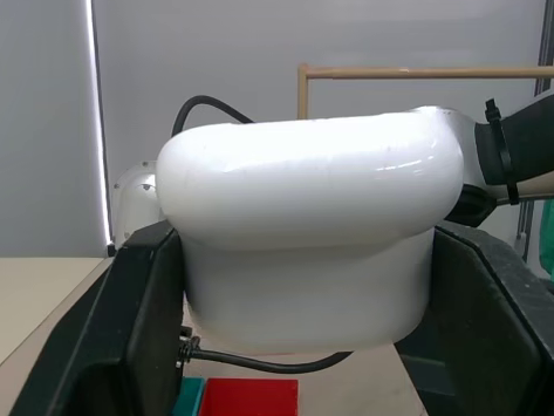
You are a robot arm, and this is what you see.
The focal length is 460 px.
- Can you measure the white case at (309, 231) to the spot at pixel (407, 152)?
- 0.020 m
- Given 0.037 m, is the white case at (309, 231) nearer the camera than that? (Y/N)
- N
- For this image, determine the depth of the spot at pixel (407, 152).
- 0.075 m
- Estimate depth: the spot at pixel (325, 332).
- 0.093 m
